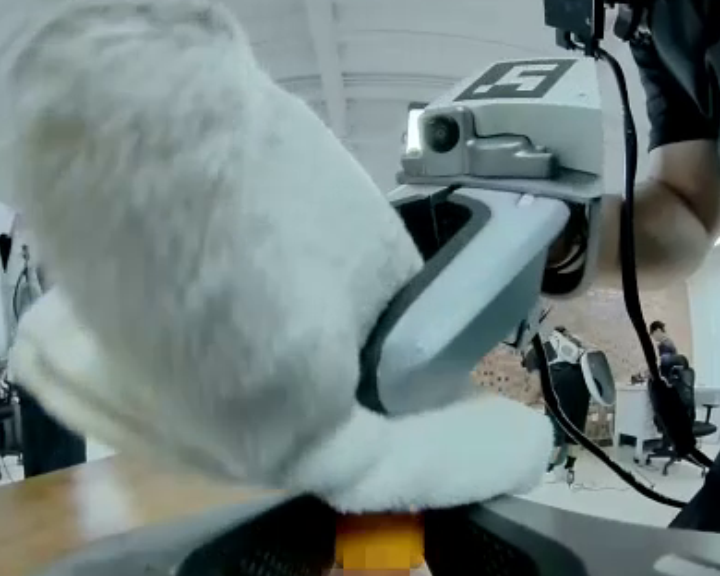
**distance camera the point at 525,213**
0.112 m

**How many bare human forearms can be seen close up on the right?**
Just one.

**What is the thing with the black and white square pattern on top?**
It is a pale gripper-like device with a small camera on its front.

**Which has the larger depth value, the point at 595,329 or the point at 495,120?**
the point at 595,329

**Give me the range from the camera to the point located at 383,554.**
0.050 m

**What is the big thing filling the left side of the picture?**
It is a fluffy, white, furry object that looks like a plush toy.

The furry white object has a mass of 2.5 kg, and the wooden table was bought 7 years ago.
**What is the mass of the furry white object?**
2.5 kg

